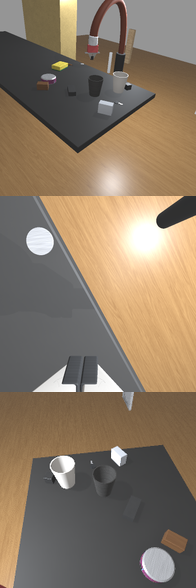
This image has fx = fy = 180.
> What's the range from the camera to the coin near (39, 240)? Reply in plain English.
The coin near (39, 240) has a depth from the camera of 17.0 centimetres.
> For this photo, is pixel (155, 267) or pixel (7, 307) closer to the camera? Reply in plain English.
Of pixel (155, 267) and pixel (7, 307), the camera is closer to pixel (7, 307).
> quick q: pixel (157, 343) farther from cam than pixel (45, 300)? (Y/N)
Y
> Estimate the true distance between the coin near (39, 240) and pixel (78, 347). Reply in plain English.
The direct distance between the coin near (39, 240) and pixel (78, 347) works out to 11.7 centimetres.
> Give me the range from the camera to pixel (193, 299). Reply in plain English.
The estimated depth of pixel (193, 299) from the camera is 108.4 centimetres.
> Can you tell how far pixel (140, 374) is from the camera? Reply in plain English.
Along the camera's viewing axis, pixel (140, 374) is 118.8 centimetres out.
> distance from camera to pixel (78, 347)? Reply in plain English.
In camera coordinates, pixel (78, 347) has a depth of 19.5 centimetres.
